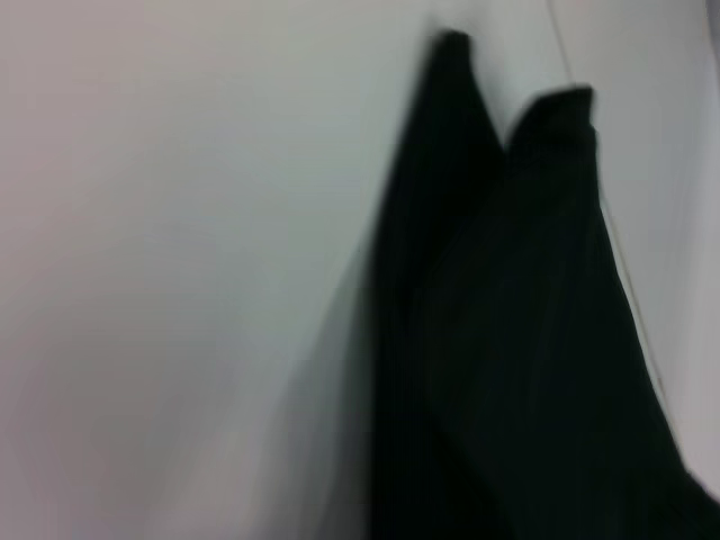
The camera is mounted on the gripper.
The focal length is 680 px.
Weighing point (682, 282) against point (333, 79) for camera distance, the nearer is point (333, 79).
Seen from the camera, point (437, 282) lies further off than point (205, 452) by about 86 mm.
The distance separating point (347, 341) and point (205, 452) is roughly 58 mm.
